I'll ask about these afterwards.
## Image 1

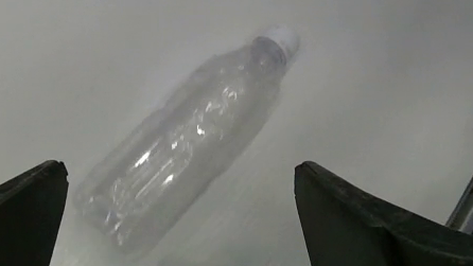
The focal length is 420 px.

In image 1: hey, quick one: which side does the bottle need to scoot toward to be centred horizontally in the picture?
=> Right.
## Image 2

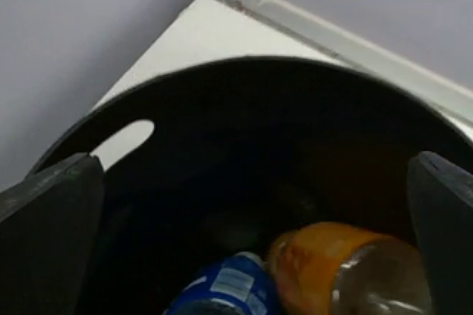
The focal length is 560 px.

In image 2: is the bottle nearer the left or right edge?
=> Right.
